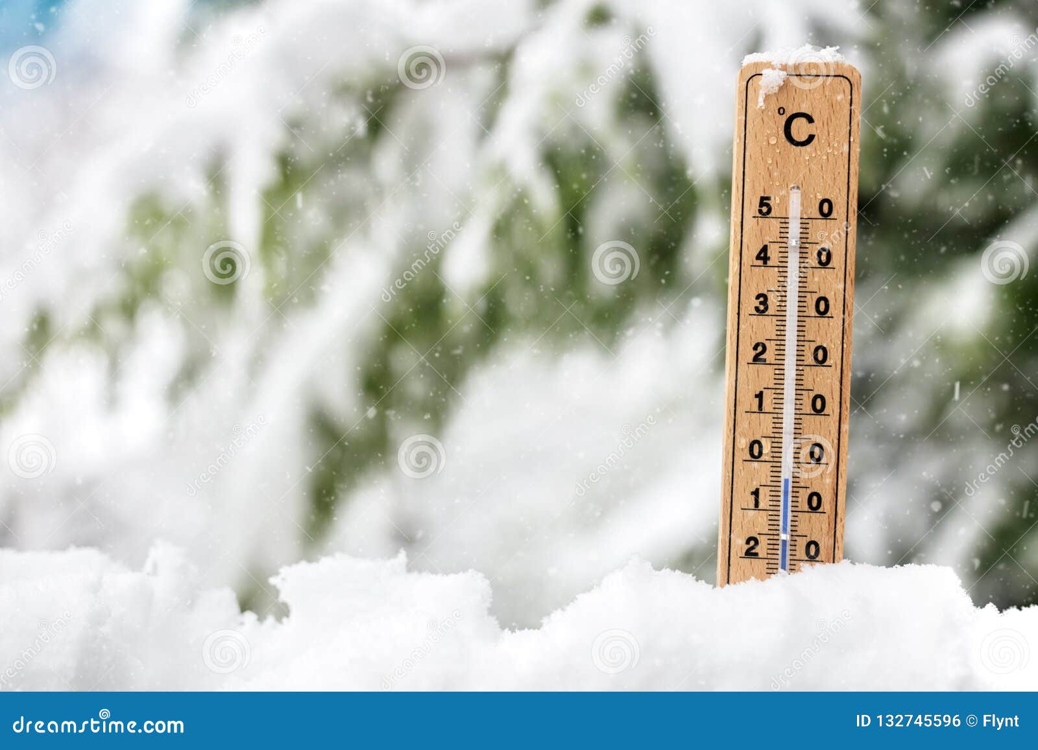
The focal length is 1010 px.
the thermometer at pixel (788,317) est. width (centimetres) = 4.0
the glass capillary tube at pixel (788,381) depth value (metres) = 0.332
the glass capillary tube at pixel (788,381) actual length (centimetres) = 12.6
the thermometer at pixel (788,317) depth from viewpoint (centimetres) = 33.2
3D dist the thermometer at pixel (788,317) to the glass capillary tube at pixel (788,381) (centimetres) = 2.1
